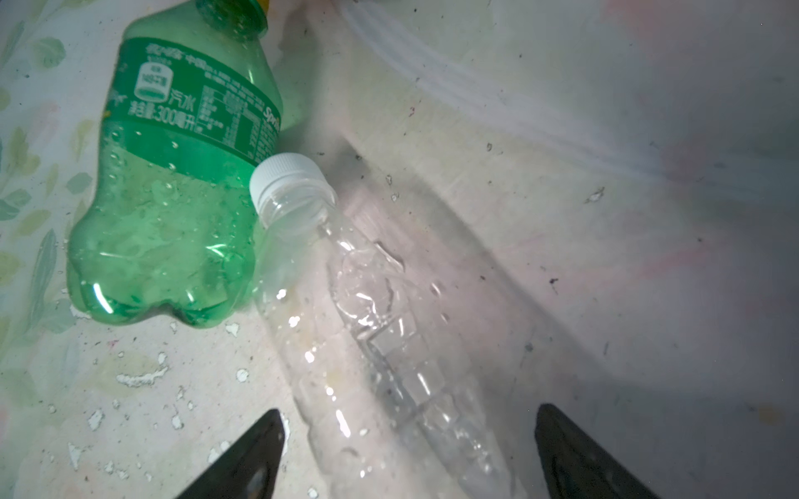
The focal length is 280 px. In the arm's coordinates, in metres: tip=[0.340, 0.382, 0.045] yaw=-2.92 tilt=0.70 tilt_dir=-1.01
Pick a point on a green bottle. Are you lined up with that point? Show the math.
Green bottle: at (162, 253)
Spot straight below the gripper: (417, 403)
Error right in the picture: about -0.084 m
Error up in the picture: about 0.054 m
Picture right, in the arm's axes = (cos(yaw), sin(yaw)) = (cos(-2.92), sin(-2.92)) = (-0.976, -0.220)
Picture up, in the arm's axes = (-sin(yaw), cos(yaw)) = (0.220, -0.976)
Move = error right * picture right + error up * picture up = -0.084 * (-0.976, -0.220) + 0.054 * (0.220, -0.976) = (0.094, -0.034) m
Goal = tip + move = (0.340, 0.382) + (0.094, -0.034) = (0.434, 0.348) m
Length of the move = sqrt(0.094^2 + (-0.034)^2) = 0.100 m
Lined up (within 0.02 m)? 0.100 >= 0.02, so no
